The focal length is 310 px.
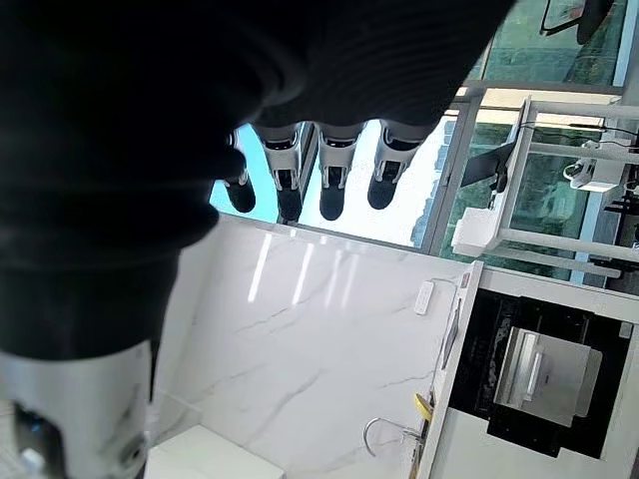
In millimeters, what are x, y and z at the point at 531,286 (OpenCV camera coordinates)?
(809, 113, 1124)

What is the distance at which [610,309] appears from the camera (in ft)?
3.401

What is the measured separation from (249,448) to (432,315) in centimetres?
113.9

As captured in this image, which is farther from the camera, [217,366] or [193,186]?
[217,366]

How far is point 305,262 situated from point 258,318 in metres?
0.403

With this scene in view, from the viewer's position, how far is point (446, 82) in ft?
0.244

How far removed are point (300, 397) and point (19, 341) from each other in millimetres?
1672

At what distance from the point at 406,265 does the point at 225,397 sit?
46.70 inches

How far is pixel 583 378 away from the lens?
1024 mm

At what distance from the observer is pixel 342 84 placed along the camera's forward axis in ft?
0.234

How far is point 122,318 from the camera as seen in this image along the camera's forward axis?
6.4cm

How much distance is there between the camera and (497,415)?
1099 millimetres

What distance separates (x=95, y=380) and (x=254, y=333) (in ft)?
5.643

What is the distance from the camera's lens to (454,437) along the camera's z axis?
1131mm

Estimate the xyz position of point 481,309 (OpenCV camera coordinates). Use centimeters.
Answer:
(65.6, 20.2, 116.7)

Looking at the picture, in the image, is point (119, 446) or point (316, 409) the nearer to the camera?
point (119, 446)

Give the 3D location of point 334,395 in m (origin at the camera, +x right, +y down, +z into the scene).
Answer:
(0.151, 0.678, 1.524)

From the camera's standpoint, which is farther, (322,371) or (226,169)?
(322,371)

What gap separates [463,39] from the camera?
0.064 metres

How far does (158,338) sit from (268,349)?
65.97 inches

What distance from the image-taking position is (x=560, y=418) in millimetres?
1017
